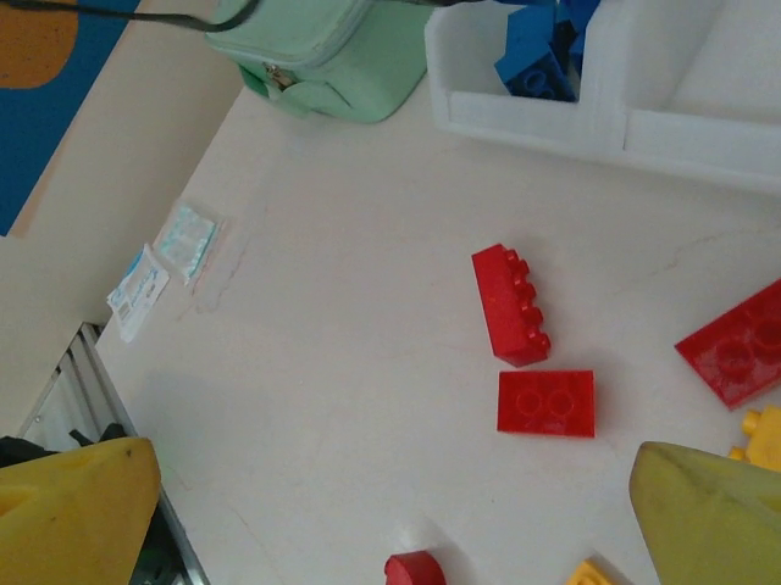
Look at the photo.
Input: If the yellow lego at (x=760, y=425) slid a bit leftward in the camera's view, would the room between it and the gripper become smaller or larger? Format: JSON
Output: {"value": "smaller"}
Input: Which way would a fan aimed from the blue lego at (x=530, y=72) at the yellow lego at (x=760, y=425) push the air, right or left as seen by the camera? Format: JSON
Output: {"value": "right"}
